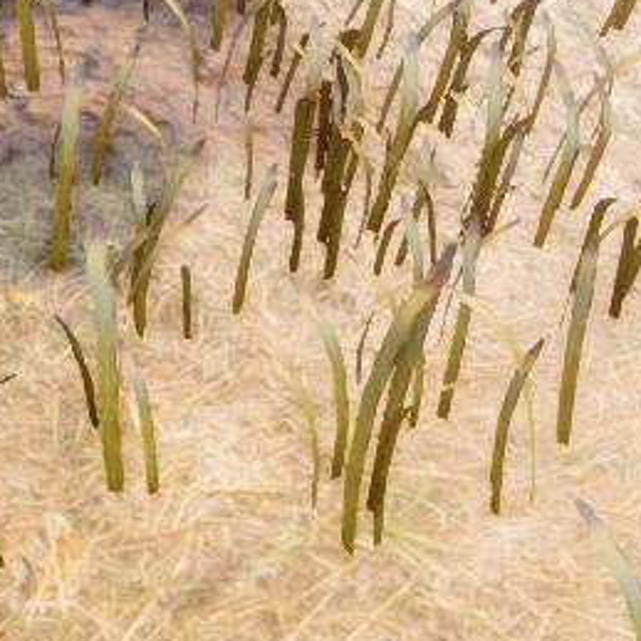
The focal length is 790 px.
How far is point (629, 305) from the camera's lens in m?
4.37

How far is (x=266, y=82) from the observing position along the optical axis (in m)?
5.37

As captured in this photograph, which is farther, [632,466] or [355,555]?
[632,466]

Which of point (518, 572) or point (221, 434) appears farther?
point (221, 434)

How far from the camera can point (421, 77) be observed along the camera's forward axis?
225 inches

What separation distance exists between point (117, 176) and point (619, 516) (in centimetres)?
315

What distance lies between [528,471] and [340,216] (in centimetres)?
156

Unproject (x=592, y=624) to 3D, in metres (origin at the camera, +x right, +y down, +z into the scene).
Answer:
(0.87, 0.98, 2.40)

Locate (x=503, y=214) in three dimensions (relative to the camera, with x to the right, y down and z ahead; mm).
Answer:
(1139, -622, 4981)

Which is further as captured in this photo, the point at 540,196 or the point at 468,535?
the point at 540,196

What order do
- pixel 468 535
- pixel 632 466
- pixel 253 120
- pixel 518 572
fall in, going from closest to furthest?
pixel 518 572 < pixel 468 535 < pixel 632 466 < pixel 253 120

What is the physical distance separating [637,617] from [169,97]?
13.7 ft

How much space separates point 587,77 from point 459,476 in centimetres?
383

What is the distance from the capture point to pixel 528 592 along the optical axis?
256 cm

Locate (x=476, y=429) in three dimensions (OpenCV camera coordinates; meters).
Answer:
(0.70, 0.50, 3.48)

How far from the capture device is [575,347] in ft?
10.2

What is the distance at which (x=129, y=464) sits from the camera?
318 centimetres

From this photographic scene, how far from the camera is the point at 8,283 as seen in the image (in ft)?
12.8

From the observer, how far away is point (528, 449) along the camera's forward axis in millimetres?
3339

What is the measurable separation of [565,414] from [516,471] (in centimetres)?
31

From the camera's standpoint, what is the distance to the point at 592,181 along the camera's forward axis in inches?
208

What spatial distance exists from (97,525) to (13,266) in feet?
5.31

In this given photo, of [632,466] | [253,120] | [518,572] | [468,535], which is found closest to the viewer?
[518,572]
